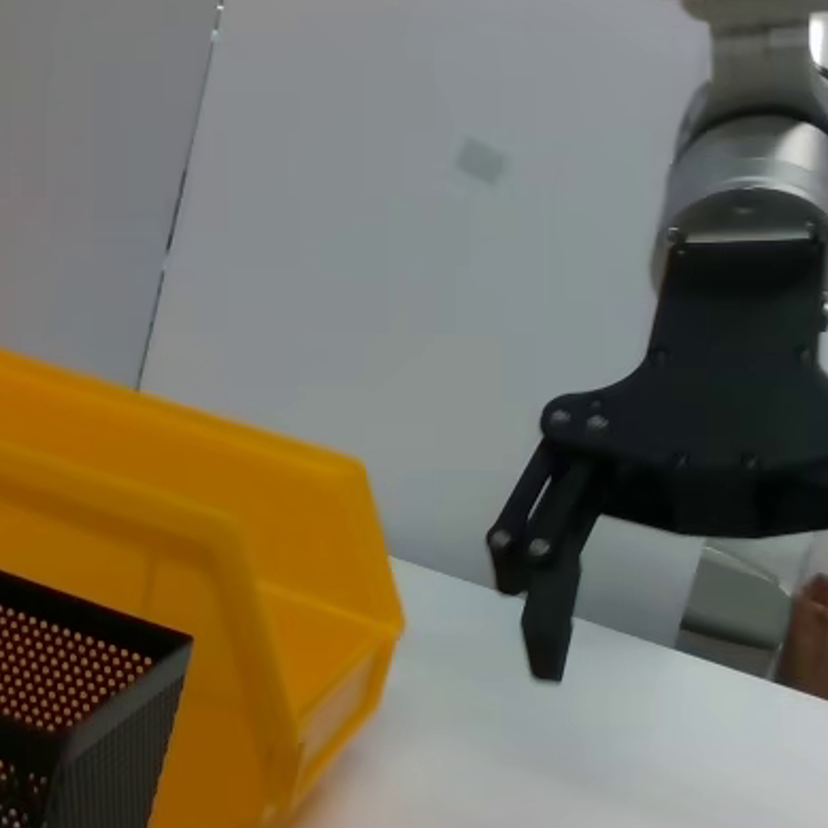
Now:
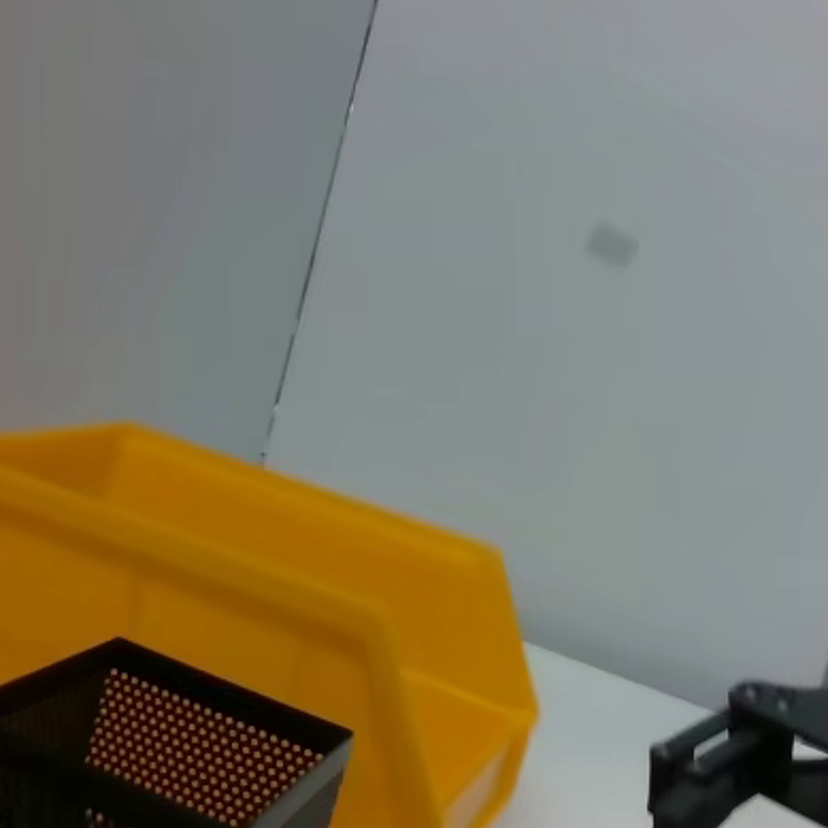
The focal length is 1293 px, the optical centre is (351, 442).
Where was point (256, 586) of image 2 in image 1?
[102, 501]
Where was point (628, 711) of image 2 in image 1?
[503, 623]
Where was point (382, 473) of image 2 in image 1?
[259, 396]
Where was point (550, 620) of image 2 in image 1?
[429, 538]
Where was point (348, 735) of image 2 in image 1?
[186, 640]
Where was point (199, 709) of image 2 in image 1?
[33, 622]
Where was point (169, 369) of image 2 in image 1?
[30, 291]
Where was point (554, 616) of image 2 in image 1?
[433, 533]
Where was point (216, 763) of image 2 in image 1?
[45, 674]
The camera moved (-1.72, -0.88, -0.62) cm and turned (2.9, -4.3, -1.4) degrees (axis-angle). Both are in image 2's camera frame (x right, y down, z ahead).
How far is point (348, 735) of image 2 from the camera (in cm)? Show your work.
Match in image 1: (186, 640)
Lens distortion: small
Corrected for the turn = (186, 640) rotated by (-2.9, 4.3, 1.4) degrees = (277, 703)
Disparity in x = 277 - 348 = -71 px
Pixels from centre = 277 - 351 = -74 px
Depth = (focal length * move right - pixels from centre * move ahead) / disparity = (1293 * (-1.72) - (-74) * (-0.62)) / (-71) = (-2223.96 - 45.88) / (-71) = -2269.84 / (-71) = 32.0 cm
